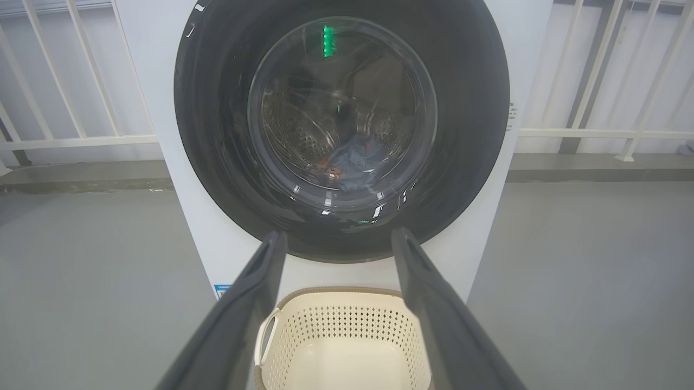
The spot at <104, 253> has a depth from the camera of 795 millimetres.
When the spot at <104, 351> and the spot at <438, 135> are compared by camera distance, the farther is the spot at <104, 351>.
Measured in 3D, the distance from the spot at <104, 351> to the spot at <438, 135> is 816 millimetres.
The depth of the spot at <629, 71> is 1082 millimetres.
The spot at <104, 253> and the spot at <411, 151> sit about 966 millimetres from each other.
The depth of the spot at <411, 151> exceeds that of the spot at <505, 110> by 80 millimetres.
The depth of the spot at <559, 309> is 626 millimetres.
